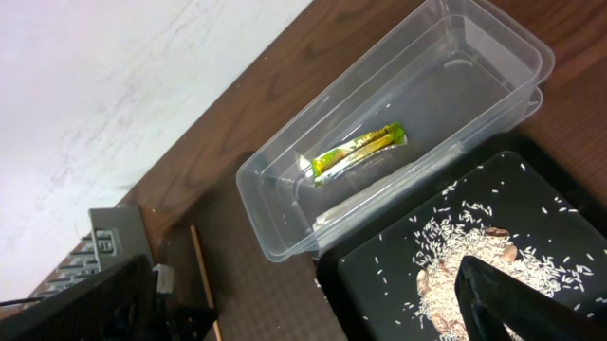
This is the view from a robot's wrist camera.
Depth estimate for the point at x=542, y=26, please. -> 12.8 inches
Compare the depth of the point at x=373, y=137 and the point at x=123, y=187; which is closer to the camera? -> the point at x=373, y=137
Has the point at x=319, y=307 got more than 8 inches of space between it and the camera? Reply YES or NO. -> YES
Out of the point at x=424, y=116 and the point at x=532, y=81, which one is the farther away? -> the point at x=424, y=116
Estimate the distance from the camera to the point at x=48, y=305. -> 2.6 inches
Between the point at x=319, y=307 and the point at x=48, y=305, how far is it? -> 15.0 inches
In three-dimensional space, how far apart are the point at x=532, y=81 and the point at x=424, y=116? -> 5.7 inches
